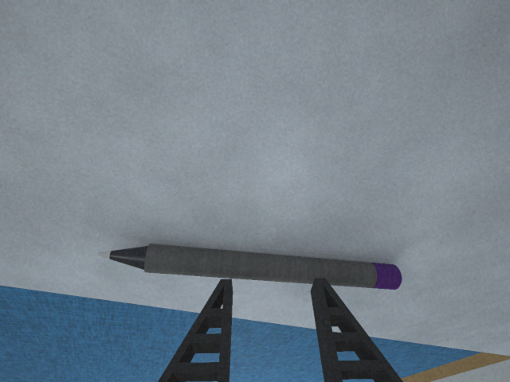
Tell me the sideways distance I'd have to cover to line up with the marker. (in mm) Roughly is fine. About 7mm to the left, I think.
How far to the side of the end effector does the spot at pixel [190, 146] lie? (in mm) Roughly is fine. Around 28mm to the left.
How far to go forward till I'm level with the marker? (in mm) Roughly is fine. 8mm forward.
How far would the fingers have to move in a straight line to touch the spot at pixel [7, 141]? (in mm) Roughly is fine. About 108mm from the spot at pixel [7, 141].
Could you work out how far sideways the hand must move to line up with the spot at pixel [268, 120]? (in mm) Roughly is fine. Best guess: 3mm to the left.
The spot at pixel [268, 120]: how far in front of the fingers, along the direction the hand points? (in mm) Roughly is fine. About 17mm.
